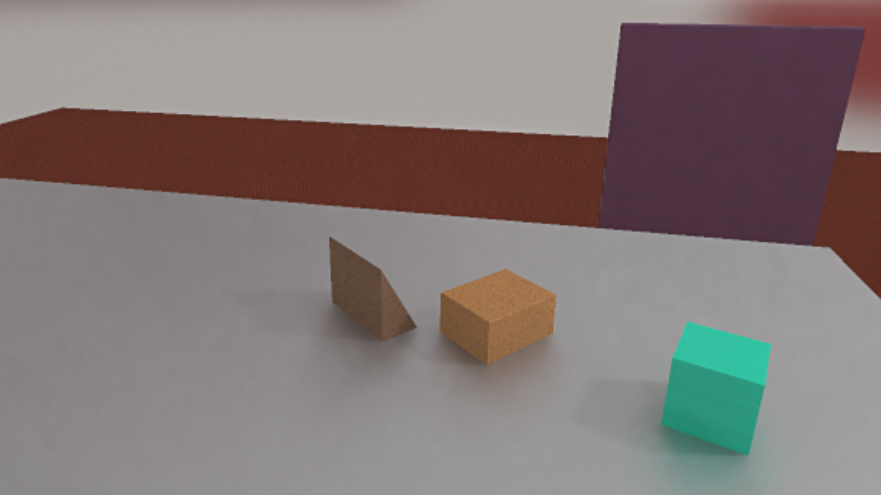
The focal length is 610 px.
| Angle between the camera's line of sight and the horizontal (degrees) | 25 |
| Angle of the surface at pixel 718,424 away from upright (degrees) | 0 |
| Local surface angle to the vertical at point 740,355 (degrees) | 90 |
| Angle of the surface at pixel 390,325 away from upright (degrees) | 0 |
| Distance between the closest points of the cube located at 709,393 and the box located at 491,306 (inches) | 4 |
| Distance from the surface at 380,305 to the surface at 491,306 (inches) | 3 |
